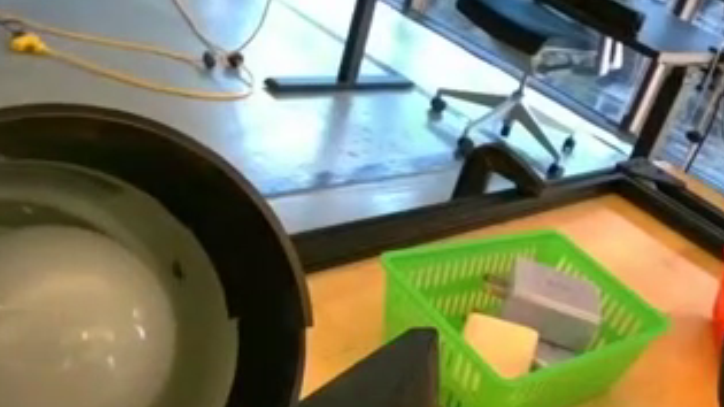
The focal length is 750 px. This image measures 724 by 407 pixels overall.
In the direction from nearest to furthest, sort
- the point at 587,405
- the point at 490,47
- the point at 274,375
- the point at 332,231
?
the point at 274,375, the point at 587,405, the point at 332,231, the point at 490,47

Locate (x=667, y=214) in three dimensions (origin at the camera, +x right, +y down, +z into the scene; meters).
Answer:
(0.304, 0.011, 0.702)

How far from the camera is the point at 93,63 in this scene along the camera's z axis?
2.698 m

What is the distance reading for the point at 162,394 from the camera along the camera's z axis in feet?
0.697

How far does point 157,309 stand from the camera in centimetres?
20.4

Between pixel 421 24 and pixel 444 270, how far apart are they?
3.656 meters

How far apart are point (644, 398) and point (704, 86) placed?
6.404 ft

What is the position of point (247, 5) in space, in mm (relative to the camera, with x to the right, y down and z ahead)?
(-513, -922, 3683)

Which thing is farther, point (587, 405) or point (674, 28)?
point (674, 28)

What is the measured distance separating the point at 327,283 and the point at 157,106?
219.1 centimetres

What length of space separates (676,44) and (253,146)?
1339 mm

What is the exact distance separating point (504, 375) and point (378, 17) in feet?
12.355

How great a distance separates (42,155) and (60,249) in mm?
23

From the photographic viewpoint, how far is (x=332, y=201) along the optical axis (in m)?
2.307

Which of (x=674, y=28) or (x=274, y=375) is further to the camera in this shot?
(x=674, y=28)

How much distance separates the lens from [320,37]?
3.586 meters

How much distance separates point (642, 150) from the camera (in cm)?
213.0

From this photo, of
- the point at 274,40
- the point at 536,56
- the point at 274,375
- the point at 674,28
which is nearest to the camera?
the point at 274,375

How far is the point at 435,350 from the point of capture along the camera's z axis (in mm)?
100

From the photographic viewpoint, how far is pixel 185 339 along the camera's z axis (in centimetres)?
22.2

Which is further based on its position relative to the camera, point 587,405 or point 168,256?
point 587,405

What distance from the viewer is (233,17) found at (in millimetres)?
3468

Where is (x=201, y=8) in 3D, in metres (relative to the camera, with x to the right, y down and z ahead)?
(-0.676, -0.849, 3.471)
